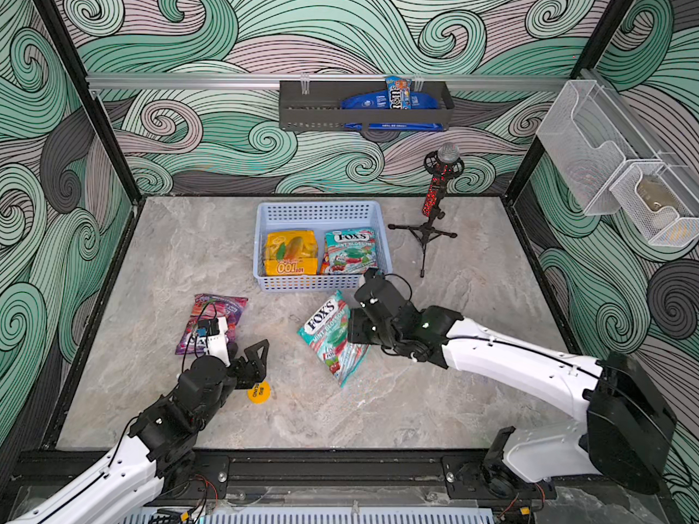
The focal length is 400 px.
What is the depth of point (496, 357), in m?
0.512
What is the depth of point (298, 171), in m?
1.206
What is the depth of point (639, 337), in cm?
80.7
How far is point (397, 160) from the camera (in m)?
1.184
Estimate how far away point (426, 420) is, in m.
0.822
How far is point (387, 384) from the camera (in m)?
0.866
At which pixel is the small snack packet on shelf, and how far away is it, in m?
(399, 87), 0.925 m
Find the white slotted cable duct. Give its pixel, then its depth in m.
(474, 521), 0.707 m
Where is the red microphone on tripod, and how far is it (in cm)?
(446, 163), 96.2 cm
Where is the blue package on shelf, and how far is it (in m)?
(419, 100), 0.939 m
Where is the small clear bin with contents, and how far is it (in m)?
(666, 213), 0.647 m
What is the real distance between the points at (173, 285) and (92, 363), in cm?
24.9
